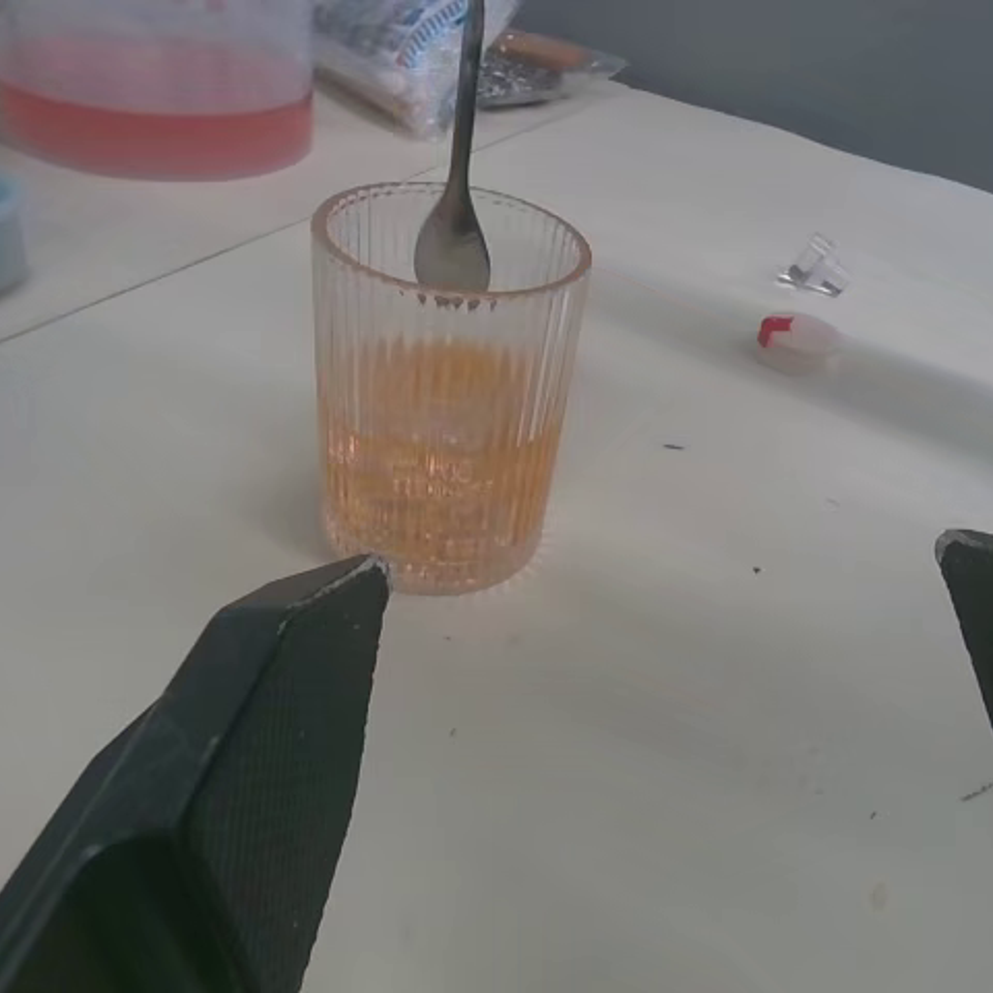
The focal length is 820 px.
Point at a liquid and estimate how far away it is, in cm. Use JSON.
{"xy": [437, 487], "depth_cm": 21.1}
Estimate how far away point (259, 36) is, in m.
0.410
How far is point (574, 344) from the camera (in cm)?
21.3
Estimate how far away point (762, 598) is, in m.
0.255
